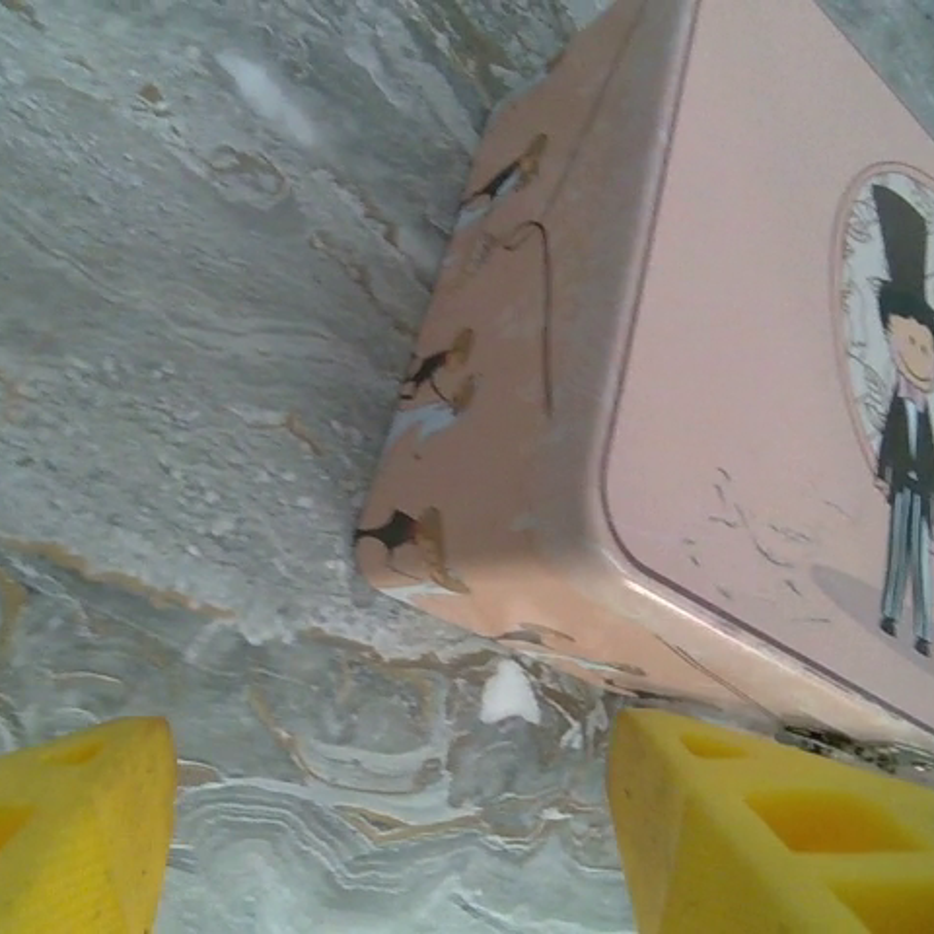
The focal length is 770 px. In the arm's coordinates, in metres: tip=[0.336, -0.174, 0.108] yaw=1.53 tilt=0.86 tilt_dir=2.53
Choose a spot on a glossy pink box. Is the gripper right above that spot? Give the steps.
Glossy pink box: at (685, 466)
Spot straight below the gripper: (166, 711)
Error right in the picture ≈ 0.069 m
Error up in the picture ≈ 0.047 m
Picture right, in the arm's axes = (cos(yaw), sin(yaw)) = (cos(1.53), sin(1.53)) = (0.041, 0.999)
Picture up, in the arm's axes = (-sin(yaw), cos(yaw)) = (-0.999, 0.041)
Move = error right × picture right + error up × picture up = 0.069 × (0.041, 0.999) + 0.047 × (-0.999, 0.041) = (-0.044, 0.071) m
New position = tip + move = (0.336, -0.174) + (-0.044, 0.071) = (0.292, -0.103) m
Distance to move = √((-0.044)² + 0.071²) = 0.084 m
Lined up (within 0.02 m)? 0.084 ≥ 0.02, so no
